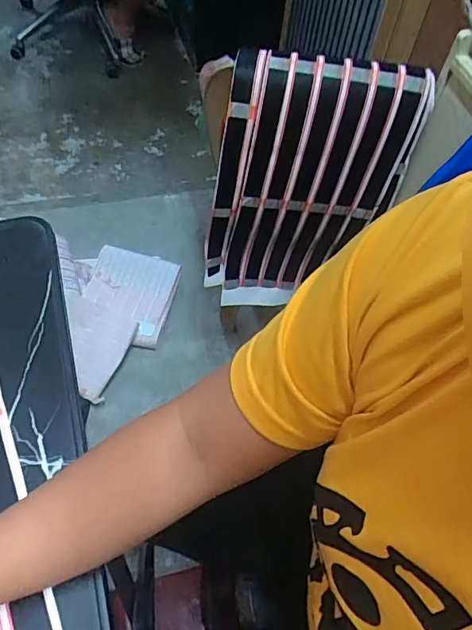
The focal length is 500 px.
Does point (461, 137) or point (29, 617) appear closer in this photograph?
point (29, 617)

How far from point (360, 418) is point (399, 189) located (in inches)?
22.31

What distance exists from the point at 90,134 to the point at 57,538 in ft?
5.45

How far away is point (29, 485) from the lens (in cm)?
42.4

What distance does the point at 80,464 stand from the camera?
37.7cm

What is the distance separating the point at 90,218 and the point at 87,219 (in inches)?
0.60

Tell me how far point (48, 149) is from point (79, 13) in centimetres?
77.0

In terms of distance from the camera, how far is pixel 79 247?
137.4cm

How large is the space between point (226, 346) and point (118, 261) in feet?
1.22

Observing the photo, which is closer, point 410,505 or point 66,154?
point 410,505

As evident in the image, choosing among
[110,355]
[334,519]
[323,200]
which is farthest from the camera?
[110,355]

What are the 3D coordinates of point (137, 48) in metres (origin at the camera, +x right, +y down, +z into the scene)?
(-0.420, -1.129, 2.104)

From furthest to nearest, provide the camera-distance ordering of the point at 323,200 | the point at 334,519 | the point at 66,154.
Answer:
the point at 66,154 > the point at 323,200 > the point at 334,519

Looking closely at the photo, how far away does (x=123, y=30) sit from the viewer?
2.04m

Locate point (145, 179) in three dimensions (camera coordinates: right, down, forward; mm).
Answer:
(-301, -451, 1650)

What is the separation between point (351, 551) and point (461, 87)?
0.64m

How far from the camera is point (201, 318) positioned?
131.6cm

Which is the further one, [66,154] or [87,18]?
[87,18]

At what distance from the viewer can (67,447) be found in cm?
44.4

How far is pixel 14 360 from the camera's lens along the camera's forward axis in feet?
1.57

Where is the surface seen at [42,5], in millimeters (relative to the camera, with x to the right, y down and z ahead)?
(-906, -1445, 2317)

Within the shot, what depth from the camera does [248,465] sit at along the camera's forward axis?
0.37 meters

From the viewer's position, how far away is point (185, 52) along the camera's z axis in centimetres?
236.2
